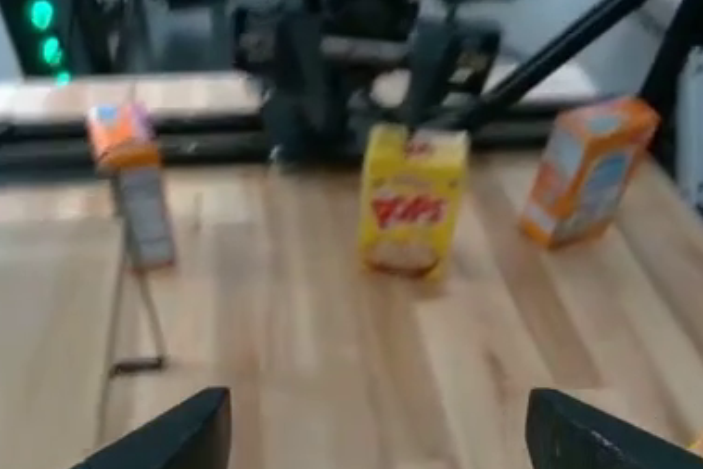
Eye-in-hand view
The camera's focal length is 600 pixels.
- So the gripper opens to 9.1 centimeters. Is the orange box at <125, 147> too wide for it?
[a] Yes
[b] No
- b
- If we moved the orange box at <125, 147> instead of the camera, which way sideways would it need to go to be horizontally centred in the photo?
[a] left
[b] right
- b
